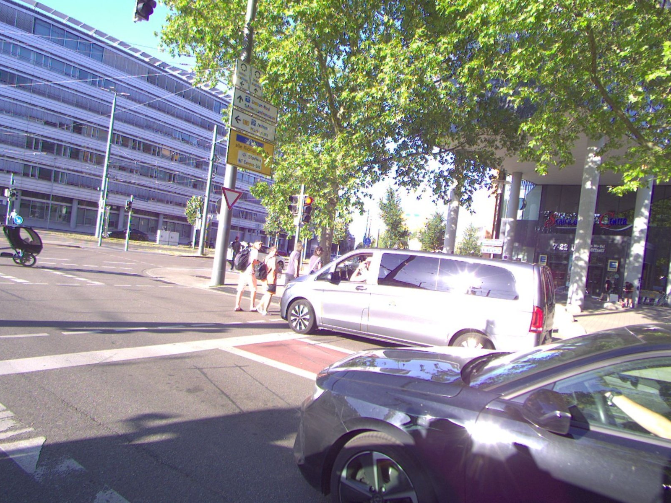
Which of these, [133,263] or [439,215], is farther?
[439,215]

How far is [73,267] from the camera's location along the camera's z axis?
15320 millimetres

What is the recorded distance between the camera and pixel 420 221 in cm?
4872

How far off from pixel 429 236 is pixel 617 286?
1895 cm

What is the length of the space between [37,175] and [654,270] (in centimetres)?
6636

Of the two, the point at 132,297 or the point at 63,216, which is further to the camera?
the point at 63,216

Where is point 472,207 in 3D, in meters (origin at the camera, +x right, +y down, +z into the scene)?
(6.62, -2.06, 19.80)

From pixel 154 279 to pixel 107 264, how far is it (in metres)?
4.37

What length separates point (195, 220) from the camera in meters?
49.4

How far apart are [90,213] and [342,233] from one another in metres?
35.7

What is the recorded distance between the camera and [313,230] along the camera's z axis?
16.0 meters

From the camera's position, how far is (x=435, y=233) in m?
44.5

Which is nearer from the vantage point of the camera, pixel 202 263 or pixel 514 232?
pixel 202 263

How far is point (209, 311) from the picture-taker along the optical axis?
974 centimetres

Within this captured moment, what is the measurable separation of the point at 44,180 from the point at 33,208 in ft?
21.3

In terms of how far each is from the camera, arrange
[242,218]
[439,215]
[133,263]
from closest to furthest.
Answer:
[133,263], [439,215], [242,218]

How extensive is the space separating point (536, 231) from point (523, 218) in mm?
1745

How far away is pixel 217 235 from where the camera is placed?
75867 mm

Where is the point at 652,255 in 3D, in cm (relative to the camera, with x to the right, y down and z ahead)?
(2523, 31, 3184)

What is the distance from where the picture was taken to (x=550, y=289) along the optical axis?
20.9 ft

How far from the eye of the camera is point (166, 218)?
2655 inches

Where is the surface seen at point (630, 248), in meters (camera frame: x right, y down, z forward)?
(21.65, -0.19, 29.47)

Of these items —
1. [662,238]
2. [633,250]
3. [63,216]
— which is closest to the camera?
[633,250]
